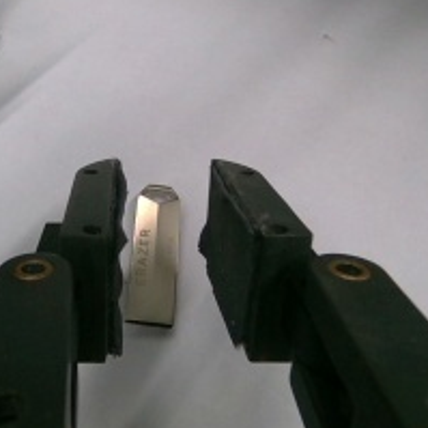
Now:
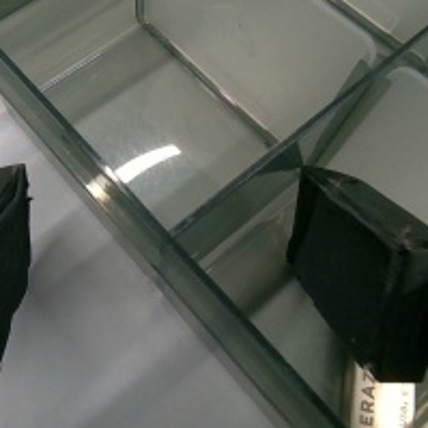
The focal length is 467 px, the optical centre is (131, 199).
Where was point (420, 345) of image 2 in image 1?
on the gripper
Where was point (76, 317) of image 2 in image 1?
out of view
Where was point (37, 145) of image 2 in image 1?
out of view
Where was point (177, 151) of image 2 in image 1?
out of view
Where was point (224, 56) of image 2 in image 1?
out of view
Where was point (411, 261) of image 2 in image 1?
on the gripper
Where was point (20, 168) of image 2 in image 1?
on the gripper
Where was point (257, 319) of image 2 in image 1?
out of view
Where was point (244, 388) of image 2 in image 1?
out of view
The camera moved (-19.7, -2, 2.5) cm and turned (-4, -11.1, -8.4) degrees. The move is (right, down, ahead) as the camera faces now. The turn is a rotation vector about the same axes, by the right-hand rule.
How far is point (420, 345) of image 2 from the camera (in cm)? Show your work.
Same point in image 1: it moves with the camera, so can't triangulate
Depth by eye ≈ 6.5 cm
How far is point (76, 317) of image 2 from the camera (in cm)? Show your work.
Same point in image 1: out of view, so can't triangulate
Depth by eye ≈ 10.4 cm
